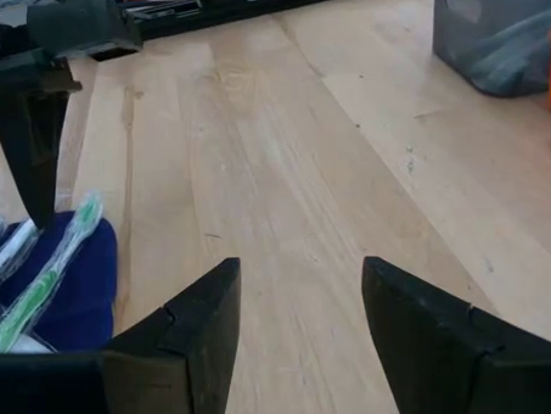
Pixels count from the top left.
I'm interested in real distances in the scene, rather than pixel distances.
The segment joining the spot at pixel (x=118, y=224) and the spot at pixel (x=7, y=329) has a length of 9.5 centimetres.
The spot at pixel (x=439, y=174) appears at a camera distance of 27.3 centimetres.
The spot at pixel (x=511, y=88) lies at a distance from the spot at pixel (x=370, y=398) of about 27.8 centimetres.
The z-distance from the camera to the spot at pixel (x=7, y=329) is 19.8 centimetres.
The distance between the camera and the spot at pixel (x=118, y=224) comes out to 27.3 centimetres.
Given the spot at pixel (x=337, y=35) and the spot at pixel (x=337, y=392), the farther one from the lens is the spot at pixel (x=337, y=35).
